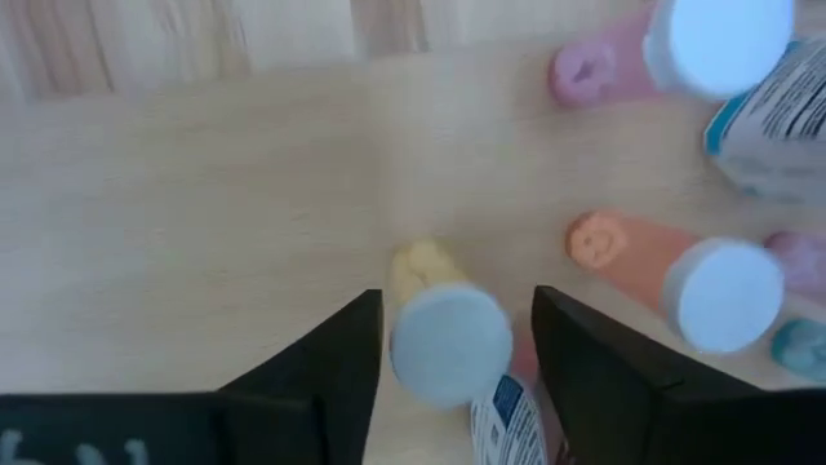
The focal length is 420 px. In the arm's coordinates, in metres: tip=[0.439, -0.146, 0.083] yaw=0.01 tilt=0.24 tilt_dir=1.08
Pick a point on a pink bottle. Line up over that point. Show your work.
Pink bottle: pixel (671, 52)
Where the gripper would land: (460, 305)
Error right in the image ~ 0.037 m
Error up in the image ~ 0.058 m
Image right, in the arm's axes = (cos(yaw), sin(yaw)) = (cos(0.01), sin(0.01)) = (1.000, 0.010)
Image up, in the arm's axes = (-sin(yaw), cos(yaw)) = (-0.010, 1.000)
Move = error right * image right + error up * image up = 0.037 * (1.000, 0.010) + 0.058 * (-0.010, 1.000) = (0.036, 0.058) m
Goal = tip + move = (0.439, -0.146) + (0.036, 0.058) = (0.475, -0.088) m
Length of the move = sqrt(0.036**2 + 0.058**2) = 0.068 m
Already lined up (within 0.02 m)? 0.068 >= 0.02, so no
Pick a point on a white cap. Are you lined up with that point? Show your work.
White cap: pixel (444, 339)
Where the gripper would land: (460, 305)
Error right in the image ~ -0.007 m
Error up in the image ~ 0.000 m
Image right, in the arm's axes = (cos(yaw), sin(yaw)) = (cos(0.01), sin(0.01)) = (1.000, 0.010)
Image up, in the arm's axes = (-sin(yaw), cos(yaw)) = (-0.010, 1.000)
Move = error right * image right + error up * image up = -0.007 * (1.000, 0.010) + 0.000 * (-0.010, 1.000) = (-0.007, 0.000) m
Goal = tip + move = (0.439, -0.146) + (-0.007, 0.000) = (0.432, -0.146) m
Length of the move = sqrt((-0.007)**2 + 0.000**2) = 0.007 m
Lined up (within 0.02 m)? 0.007 < 0.02, so yes
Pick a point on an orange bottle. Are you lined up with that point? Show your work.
Orange bottle: pixel (671, 279)
Where the gripper would land: (460, 305)
Error right in the image ~ 0.047 m
Error up in the image ~ 0.010 m
Image right, in the arm's axes = (cos(yaw), sin(yaw)) = (cos(0.01), sin(0.01)) = (1.000, 0.010)
Image up, in the arm's axes = (-sin(yaw), cos(yaw)) = (-0.010, 1.000)
Move = error right * image right + error up * image up = 0.047 * (1.000, 0.010) + 0.010 * (-0.010, 1.000) = (0.047, 0.010) m
Goal = tip + move = (0.439, -0.146) + (0.047, 0.010) = (0.486, -0.136) m
Length of the move = sqrt(0.047**2 + 0.010**2) = 0.048 m
Lined up (within 0.02 m)? 0.048 >= 0.02, so no
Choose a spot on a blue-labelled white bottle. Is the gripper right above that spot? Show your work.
Blue-labelled white bottle: pixel (775, 116)
Where the gripper would land: (460, 305)
Error right in the image ~ 0.098 m
Error up in the image ~ 0.051 m
Image right, in the arm's axes = (cos(yaw), sin(yaw)) = (cos(0.01), sin(0.01)) = (1.000, 0.010)
Image up, in the arm's axes = (-sin(yaw), cos(yaw)) = (-0.010, 1.000)
Move = error right * image right + error up * image up = 0.098 * (1.000, 0.010) + 0.051 * (-0.010, 1.000) = (0.097, 0.052) m
Goal = tip + move = (0.439, -0.146) + (0.097, 0.052) = (0.536, -0.094) m
Length of the move = sqrt(0.097**2 + 0.052**2) = 0.110 m
Lined up (within 0.02 m)? 0.110 >= 0.02, so no
